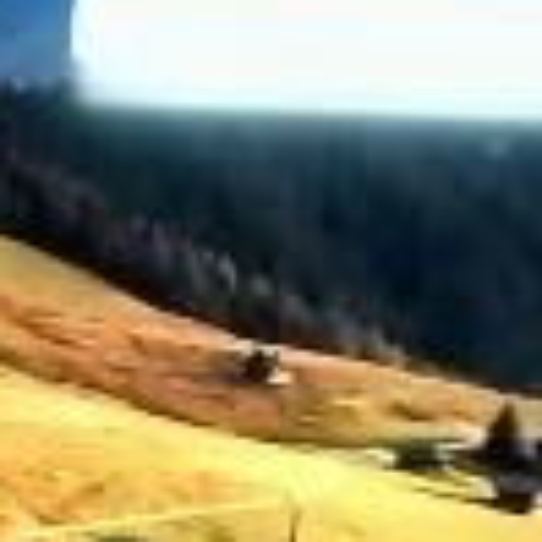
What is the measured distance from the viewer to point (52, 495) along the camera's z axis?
1.550ft

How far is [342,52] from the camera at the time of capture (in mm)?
511

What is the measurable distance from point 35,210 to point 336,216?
119 millimetres

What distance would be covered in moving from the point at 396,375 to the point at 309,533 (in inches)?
2.81

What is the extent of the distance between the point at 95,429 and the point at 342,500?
10.0 centimetres

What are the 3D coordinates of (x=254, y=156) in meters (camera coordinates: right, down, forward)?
(-0.007, -0.045, 0.507)

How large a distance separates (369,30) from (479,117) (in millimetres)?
54

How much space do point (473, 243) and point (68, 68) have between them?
0.17m

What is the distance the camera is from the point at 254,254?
0.50m

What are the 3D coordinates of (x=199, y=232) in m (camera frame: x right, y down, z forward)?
(-0.028, -0.015, 0.504)

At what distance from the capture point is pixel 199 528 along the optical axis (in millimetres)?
477

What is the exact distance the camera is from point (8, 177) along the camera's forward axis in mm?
504

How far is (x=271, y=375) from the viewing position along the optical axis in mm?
499

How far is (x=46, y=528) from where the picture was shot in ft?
1.53

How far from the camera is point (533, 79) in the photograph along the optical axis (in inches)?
20.18

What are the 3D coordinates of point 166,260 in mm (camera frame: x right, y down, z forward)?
(-41, -5, 503)

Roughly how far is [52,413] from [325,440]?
108mm

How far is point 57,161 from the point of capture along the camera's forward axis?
0.51m
